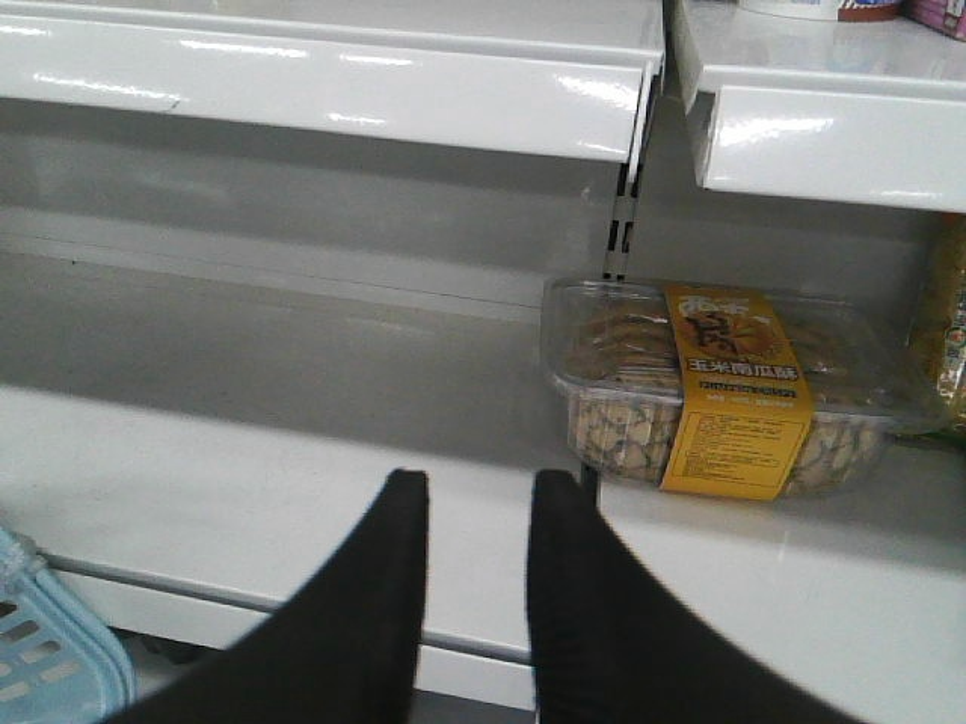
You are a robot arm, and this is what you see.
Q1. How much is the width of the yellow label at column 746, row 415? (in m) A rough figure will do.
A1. 0.07 m.

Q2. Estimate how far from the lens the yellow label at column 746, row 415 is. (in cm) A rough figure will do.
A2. 44 cm.

